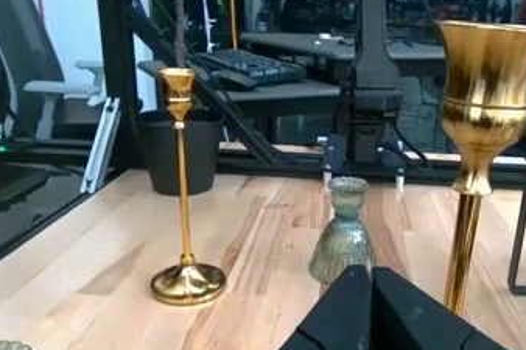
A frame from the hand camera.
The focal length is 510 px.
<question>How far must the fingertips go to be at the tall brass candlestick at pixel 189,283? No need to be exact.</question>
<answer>37 centimetres</answer>
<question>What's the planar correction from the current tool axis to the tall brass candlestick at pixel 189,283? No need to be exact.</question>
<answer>left: 14 centimetres; down: 17 centimetres</answer>
